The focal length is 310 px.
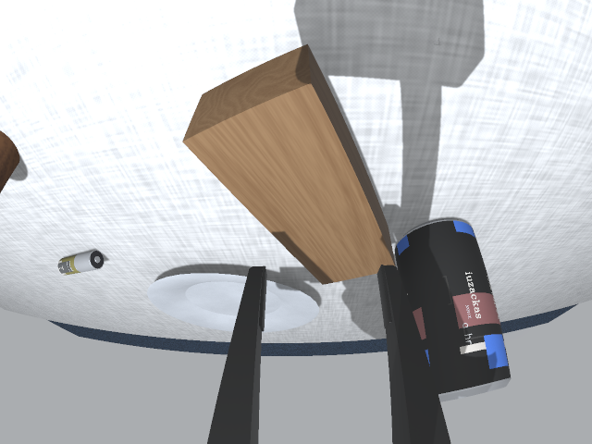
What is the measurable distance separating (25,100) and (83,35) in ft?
0.20

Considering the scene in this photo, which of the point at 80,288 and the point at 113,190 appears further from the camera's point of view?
the point at 80,288

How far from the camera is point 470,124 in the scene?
136 mm

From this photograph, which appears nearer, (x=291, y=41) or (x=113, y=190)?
(x=291, y=41)

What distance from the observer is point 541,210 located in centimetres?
19.4

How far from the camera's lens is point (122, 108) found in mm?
128

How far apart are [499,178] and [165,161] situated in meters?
0.20

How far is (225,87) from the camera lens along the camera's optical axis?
0.12 m

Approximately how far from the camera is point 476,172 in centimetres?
16.4

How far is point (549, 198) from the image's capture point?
18.1 cm

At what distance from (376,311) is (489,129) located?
0.28 m

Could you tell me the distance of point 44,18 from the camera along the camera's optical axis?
8.1 cm

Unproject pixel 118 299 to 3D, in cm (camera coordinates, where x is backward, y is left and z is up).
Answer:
(-35.1, 23.4, -10.2)

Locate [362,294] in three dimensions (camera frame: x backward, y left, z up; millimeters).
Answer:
(-316, -70, -77)

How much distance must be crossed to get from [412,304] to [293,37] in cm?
17.1

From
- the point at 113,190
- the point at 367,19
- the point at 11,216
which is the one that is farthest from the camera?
the point at 11,216

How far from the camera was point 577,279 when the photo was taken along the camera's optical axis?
0.34 metres

